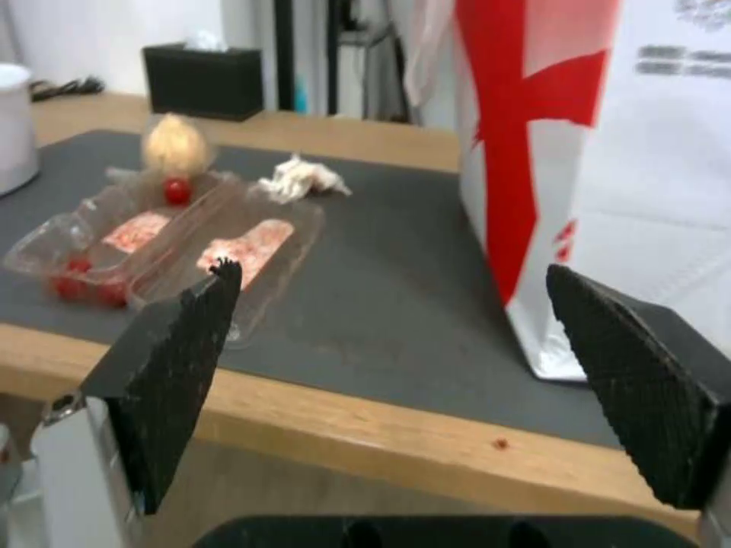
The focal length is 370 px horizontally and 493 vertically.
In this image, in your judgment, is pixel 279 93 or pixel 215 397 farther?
pixel 279 93

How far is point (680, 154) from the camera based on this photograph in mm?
218

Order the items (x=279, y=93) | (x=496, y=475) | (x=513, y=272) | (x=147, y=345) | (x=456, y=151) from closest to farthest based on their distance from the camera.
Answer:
(x=147, y=345) → (x=496, y=475) → (x=513, y=272) → (x=456, y=151) → (x=279, y=93)

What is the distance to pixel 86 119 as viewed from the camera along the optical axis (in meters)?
0.705

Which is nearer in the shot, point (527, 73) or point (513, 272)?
point (527, 73)

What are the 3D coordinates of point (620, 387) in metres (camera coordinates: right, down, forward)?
(0.062, 0.021, 0.090)

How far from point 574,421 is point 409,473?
0.394 ft

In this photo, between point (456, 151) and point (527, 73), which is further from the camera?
point (456, 151)

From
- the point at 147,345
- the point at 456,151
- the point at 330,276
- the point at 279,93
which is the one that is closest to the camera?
the point at 147,345

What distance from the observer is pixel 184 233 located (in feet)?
1.247

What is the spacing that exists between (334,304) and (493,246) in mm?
140

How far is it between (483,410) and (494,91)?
0.561 ft

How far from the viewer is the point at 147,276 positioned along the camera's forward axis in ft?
1.062

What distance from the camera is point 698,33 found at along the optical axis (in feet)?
0.649

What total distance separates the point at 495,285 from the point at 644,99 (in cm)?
17.9

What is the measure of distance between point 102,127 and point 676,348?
0.834 meters

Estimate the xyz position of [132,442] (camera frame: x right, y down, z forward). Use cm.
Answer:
(-4.7, 2.6, 7.4)

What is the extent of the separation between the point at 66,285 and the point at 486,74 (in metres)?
0.359

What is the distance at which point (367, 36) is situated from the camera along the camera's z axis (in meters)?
1.945

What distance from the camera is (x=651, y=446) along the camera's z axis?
0.265 feet

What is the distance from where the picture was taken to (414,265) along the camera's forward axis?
0.386 meters

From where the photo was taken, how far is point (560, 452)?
23.5 centimetres

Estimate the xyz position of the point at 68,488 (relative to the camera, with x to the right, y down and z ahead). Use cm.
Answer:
(-4.9, 2.7, 6.0)
